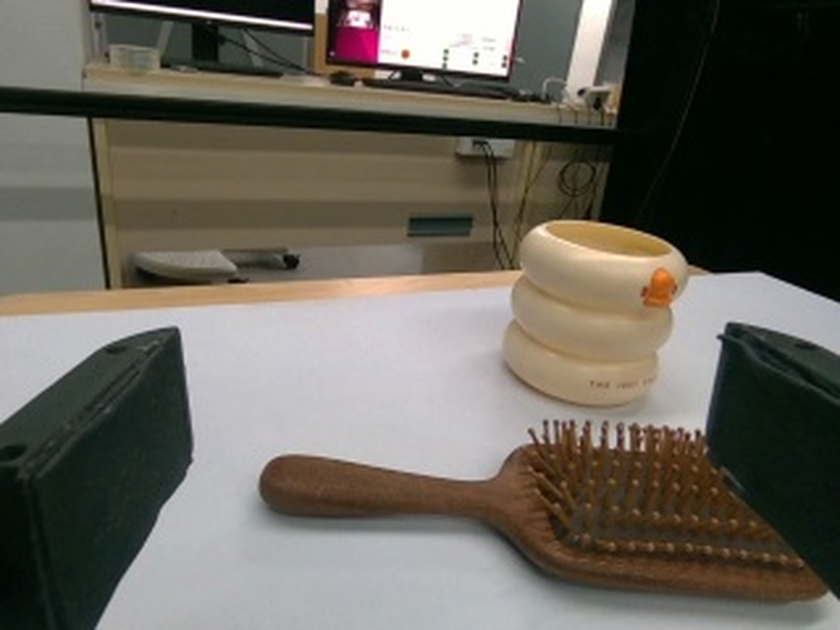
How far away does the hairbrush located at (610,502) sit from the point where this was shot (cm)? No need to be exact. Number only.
24
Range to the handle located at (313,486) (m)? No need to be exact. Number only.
0.25
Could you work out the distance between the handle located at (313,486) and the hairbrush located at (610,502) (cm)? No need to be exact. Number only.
12
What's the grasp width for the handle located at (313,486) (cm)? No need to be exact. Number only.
2
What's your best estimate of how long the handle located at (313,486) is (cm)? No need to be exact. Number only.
10
